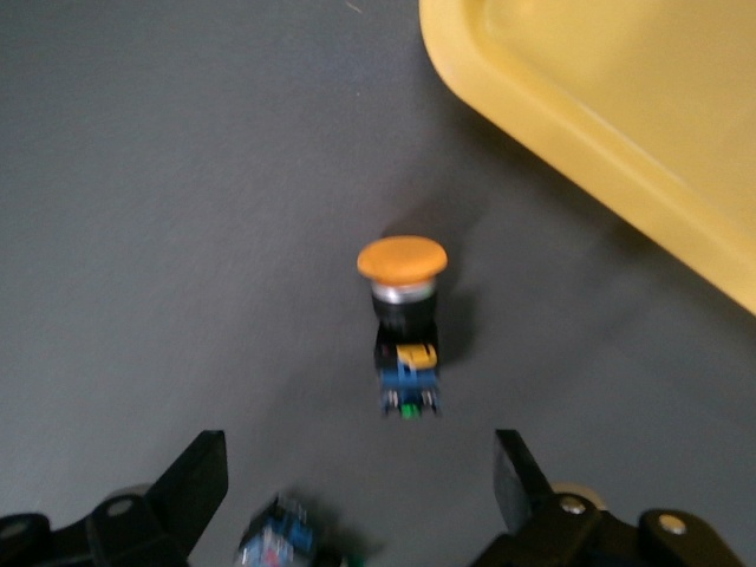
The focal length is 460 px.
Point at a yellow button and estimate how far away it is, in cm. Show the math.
Location: (397, 260)
Endpoints: (358, 261), (447, 261)
Span in pixels = 447 - 358 = 89 px
Physical span: about 3.7 cm
Distance = focal length * physical span / span in pixels = 460 * 3.7 / 89 = 19.1 cm
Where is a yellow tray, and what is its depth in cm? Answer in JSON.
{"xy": [631, 93], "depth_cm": 18.3}
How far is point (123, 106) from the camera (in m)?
0.198
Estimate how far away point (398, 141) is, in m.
0.197
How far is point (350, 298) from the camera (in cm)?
22.8
